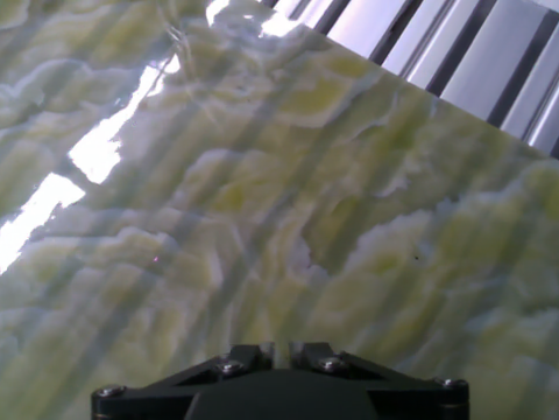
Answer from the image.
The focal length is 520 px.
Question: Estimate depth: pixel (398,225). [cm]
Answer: 29.0 cm

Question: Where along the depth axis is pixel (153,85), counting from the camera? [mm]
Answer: 323 mm

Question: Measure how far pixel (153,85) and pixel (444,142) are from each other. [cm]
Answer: 17.8 cm

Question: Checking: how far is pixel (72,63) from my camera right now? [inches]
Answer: 13.0 in

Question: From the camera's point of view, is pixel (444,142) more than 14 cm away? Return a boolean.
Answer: true

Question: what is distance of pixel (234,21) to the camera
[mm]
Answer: 334 mm

